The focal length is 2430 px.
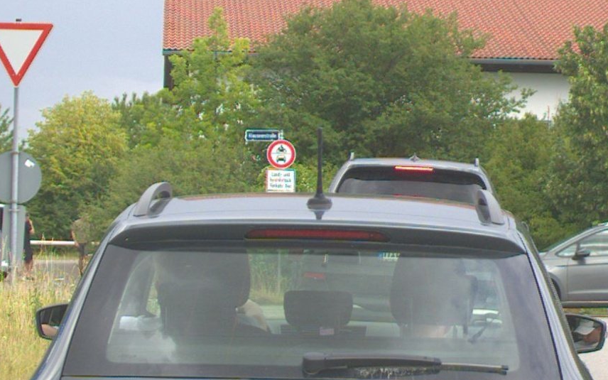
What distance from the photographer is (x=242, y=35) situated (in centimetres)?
6156

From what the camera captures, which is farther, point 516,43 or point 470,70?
point 516,43

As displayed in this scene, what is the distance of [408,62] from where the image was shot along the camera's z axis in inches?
2268

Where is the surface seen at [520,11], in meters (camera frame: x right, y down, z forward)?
(6.46, -5.29, 72.49)

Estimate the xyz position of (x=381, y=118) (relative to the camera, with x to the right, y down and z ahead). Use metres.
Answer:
(1.82, -1.67, 57.32)

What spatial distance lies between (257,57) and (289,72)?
4006 millimetres

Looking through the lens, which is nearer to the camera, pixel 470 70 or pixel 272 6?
pixel 470 70

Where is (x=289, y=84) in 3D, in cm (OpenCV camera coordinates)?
(-34, -249, 5784)

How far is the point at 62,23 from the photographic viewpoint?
27.4 m

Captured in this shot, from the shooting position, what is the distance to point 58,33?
90.2 feet

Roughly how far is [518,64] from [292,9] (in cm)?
764

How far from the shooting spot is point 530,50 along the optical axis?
6675cm

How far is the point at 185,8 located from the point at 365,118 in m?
14.2

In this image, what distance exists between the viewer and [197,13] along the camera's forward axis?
229 feet

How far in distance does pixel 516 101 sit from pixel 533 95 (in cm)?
855

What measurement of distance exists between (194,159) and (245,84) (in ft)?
19.7

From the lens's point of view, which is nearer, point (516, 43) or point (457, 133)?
point (457, 133)

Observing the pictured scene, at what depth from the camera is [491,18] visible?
2798 inches

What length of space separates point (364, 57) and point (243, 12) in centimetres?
489

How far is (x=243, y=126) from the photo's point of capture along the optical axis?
2419 inches

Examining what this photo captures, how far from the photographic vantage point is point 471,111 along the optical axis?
56.1 m
